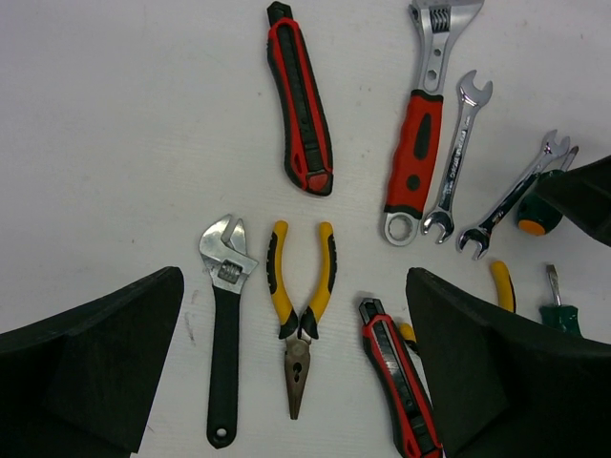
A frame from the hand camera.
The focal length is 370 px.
If someone looked at this image through the back of the sheet, on which side of the green screwdriver @ (x=539, y=218) would they see the red utility knife @ (x=414, y=434), right or left? right
Which side of the image, right or left, is farther from the red utility knife @ (x=414, y=434)? left
If you stuck a marker halfway between the red-handled adjustable wrench @ (x=440, y=21) and the yellow pliers @ (x=298, y=331), which side of the marker would the red-handled adjustable wrench @ (x=440, y=21) be on, right or left? right
With pixel x growing to the right, is the x of the yellow pliers @ (x=298, y=331) minus the x of the red-handled adjustable wrench @ (x=440, y=21) positive or negative? negative
Ignoring the half of the frame that the green screwdriver @ (x=539, y=218) is in, which half remains to look at, right or left? left
